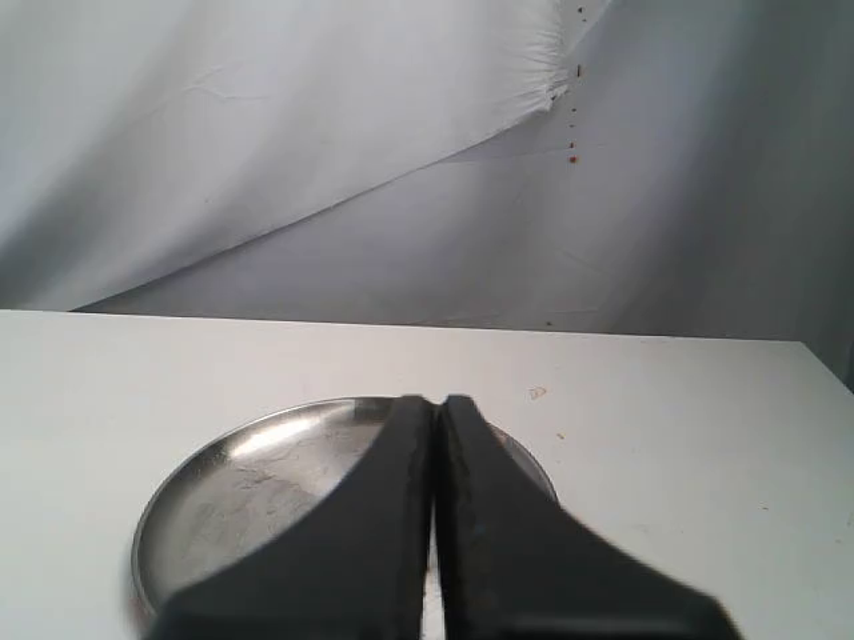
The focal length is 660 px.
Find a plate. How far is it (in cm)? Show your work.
Pixel: (254, 488)
Opposite edges: (131, 562), (380, 397)
Size in the image = √((380 − 131)² + (562 − 397)²) = 299 px
Real size ≈ 22.1 cm
Depth = focal length × real size / size in the image = 660 × 22.1 / 299 = 48.8 cm
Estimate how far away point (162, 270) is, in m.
0.959
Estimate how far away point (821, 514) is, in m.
0.453
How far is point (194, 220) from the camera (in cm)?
91.9
